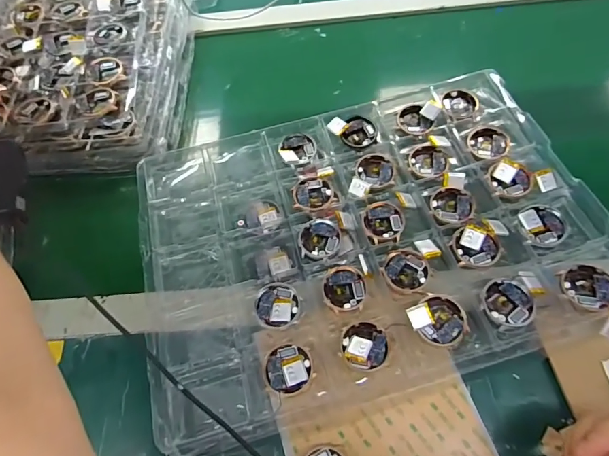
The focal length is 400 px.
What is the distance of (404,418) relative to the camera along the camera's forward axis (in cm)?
36.8

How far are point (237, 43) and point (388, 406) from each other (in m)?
0.539

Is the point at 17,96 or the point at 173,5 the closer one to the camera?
the point at 17,96

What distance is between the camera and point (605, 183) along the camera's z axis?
49.0 cm

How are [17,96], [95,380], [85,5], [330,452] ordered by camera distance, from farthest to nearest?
[85,5] > [17,96] > [95,380] > [330,452]

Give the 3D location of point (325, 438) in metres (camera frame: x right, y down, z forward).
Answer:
(0.018, 0.182, 0.365)

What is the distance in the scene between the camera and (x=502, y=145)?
446 millimetres

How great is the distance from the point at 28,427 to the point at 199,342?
172 mm

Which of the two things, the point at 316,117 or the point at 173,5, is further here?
the point at 173,5

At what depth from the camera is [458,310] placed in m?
0.365

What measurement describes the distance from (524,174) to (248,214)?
30.3cm

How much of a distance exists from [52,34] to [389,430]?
0.609 meters

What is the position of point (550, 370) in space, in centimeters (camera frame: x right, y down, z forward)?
(22.1, 12.6, 37.3)

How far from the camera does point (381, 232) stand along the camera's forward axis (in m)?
0.419

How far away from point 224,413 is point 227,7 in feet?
1.885

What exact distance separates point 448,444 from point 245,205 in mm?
303

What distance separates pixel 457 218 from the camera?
416 millimetres

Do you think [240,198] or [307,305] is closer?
[307,305]

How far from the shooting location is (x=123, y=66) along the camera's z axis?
482 millimetres

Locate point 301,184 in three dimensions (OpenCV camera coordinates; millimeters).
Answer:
(-3, -51, 448)

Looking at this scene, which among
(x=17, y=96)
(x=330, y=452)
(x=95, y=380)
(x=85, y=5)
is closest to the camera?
(x=330, y=452)

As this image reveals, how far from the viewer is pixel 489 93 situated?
0.473 m

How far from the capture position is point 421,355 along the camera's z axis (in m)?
0.379
